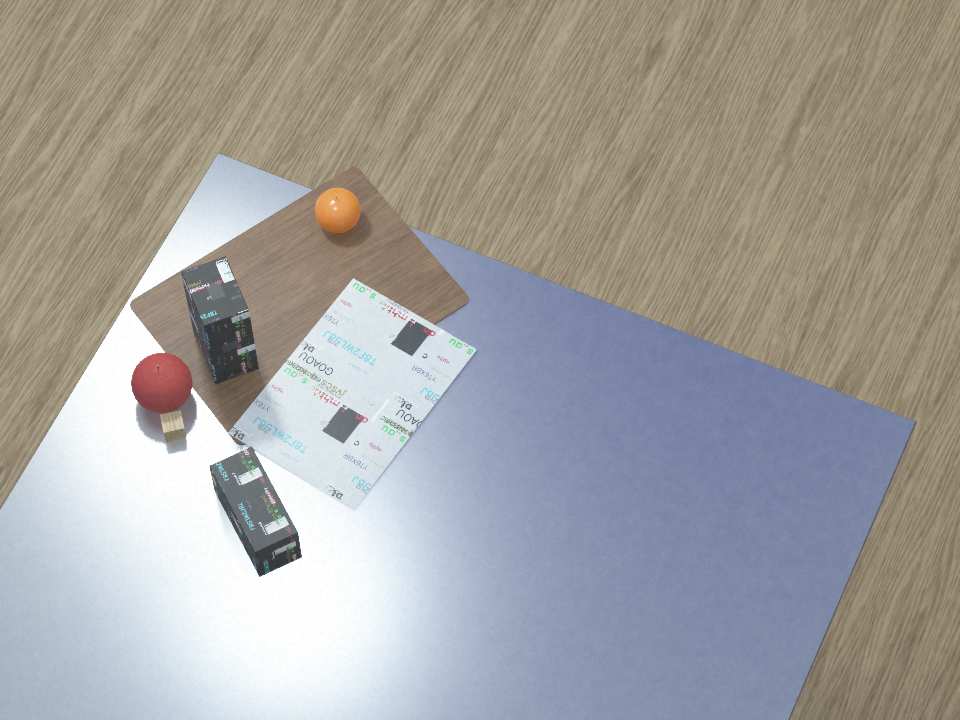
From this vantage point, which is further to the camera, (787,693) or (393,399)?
(393,399)

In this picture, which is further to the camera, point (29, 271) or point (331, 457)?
point (29, 271)

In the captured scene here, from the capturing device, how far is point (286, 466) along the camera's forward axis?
11.559ft

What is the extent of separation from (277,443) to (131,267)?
3.929 ft

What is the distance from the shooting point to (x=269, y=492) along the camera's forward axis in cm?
342.2

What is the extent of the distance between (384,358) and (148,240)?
119.0 centimetres

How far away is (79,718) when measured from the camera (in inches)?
131.82

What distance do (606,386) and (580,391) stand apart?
37 mm

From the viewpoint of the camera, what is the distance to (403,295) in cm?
365.6

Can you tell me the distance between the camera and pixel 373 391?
3.58 m

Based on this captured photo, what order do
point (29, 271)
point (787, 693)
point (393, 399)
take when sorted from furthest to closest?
point (29, 271) > point (393, 399) > point (787, 693)

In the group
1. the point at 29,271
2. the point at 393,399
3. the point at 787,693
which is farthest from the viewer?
the point at 29,271

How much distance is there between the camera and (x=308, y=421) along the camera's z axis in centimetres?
355.7

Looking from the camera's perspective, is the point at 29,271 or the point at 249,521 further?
the point at 29,271

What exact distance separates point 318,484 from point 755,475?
1.935 ft

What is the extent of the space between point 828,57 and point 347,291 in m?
1.54

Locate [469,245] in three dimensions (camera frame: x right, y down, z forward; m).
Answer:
(-0.019, -0.205, 4.669)

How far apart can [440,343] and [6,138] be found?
4.866 ft

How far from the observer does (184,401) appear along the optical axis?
3.54 metres

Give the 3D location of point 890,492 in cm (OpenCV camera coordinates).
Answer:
(69.7, 22.5, 441.7)

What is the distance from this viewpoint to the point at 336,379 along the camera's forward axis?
11.776ft

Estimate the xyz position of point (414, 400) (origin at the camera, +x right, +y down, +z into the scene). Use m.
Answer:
(-0.090, 0.056, 3.572)

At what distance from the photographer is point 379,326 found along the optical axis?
3.63 meters
